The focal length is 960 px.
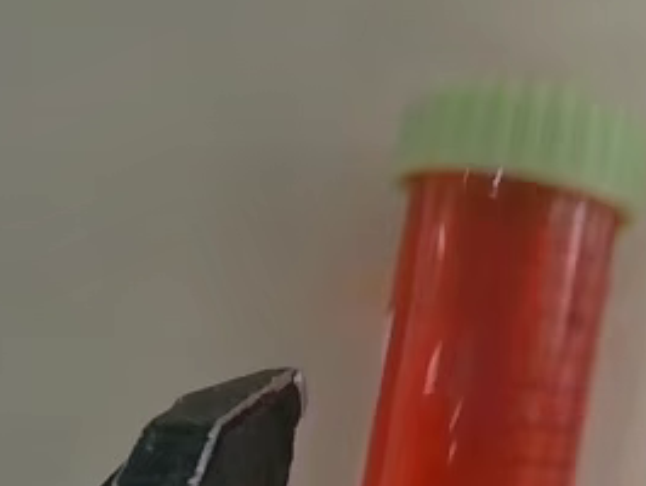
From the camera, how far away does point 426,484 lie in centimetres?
12.5

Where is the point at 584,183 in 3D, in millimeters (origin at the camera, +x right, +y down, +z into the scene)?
(35, -8, 127)

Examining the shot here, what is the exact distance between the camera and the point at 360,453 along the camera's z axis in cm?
14.9

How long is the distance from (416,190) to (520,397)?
0.107 ft

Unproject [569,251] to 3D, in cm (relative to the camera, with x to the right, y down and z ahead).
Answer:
(3.3, 0.1, 12.7)

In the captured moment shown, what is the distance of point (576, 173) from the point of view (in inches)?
4.98

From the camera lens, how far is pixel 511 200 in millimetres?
127

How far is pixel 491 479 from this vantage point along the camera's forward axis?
0.407ft

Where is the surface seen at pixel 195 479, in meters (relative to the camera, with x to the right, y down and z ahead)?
(-0.009, 0.017, 0.072)

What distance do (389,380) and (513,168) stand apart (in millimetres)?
34

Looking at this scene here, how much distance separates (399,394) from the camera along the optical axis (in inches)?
5.11

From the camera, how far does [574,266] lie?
128mm

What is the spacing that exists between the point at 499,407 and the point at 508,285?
0.016 meters

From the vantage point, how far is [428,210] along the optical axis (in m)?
0.133

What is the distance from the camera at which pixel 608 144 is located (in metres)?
0.129

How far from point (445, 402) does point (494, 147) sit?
3.5 centimetres
